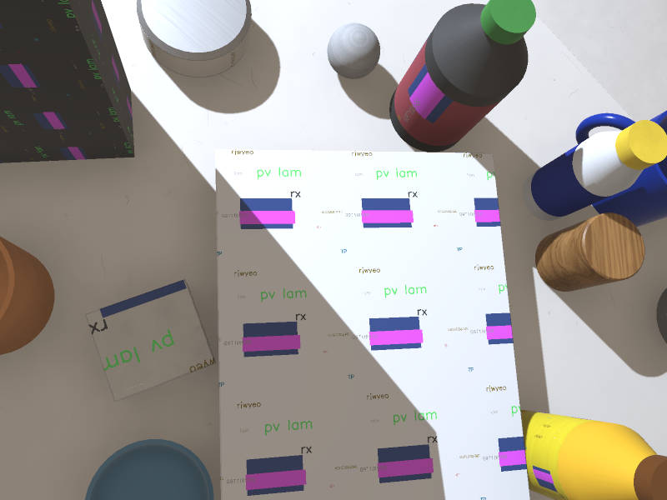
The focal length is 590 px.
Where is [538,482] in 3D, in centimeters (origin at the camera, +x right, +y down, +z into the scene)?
(13.5, 15.4, 38.8)

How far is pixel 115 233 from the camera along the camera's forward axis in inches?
16.99

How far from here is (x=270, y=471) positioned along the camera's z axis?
1.195 ft

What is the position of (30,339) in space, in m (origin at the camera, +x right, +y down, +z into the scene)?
(-0.208, 0.062, 0.403)

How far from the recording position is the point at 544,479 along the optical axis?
0.377 m

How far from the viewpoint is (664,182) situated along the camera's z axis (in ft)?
1.415

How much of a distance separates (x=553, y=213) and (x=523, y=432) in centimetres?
18.1

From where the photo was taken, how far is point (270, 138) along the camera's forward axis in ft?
1.534

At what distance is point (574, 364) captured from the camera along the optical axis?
478 mm

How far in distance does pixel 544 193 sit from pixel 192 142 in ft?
0.923

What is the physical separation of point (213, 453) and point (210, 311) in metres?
0.101

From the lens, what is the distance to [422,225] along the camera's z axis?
41.4 centimetres

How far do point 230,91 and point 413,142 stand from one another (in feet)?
0.505

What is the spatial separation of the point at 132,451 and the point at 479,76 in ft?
1.108

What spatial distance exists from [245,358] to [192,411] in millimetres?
77

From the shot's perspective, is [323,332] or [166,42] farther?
[166,42]

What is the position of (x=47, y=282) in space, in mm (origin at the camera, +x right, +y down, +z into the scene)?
(-197, 22, 405)

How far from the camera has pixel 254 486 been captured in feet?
1.184

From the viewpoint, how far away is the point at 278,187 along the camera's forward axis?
400mm
